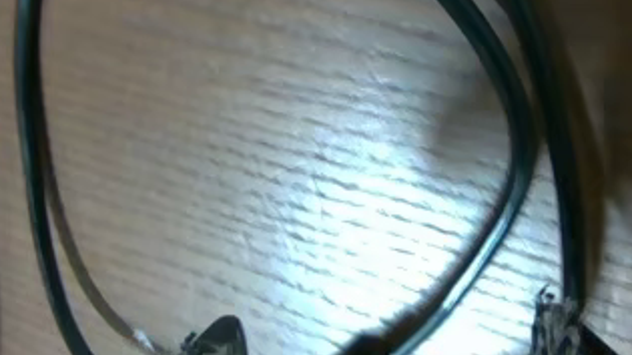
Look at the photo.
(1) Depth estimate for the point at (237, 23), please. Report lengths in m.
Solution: 0.133 meters
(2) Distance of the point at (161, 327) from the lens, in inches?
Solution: 6.7 inches
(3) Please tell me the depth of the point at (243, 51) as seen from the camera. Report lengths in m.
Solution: 0.135 meters
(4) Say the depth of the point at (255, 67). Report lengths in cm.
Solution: 13.5 centimeters
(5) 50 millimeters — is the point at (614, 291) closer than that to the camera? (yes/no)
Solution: No
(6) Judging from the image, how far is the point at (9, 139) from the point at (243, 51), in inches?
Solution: 2.9 inches
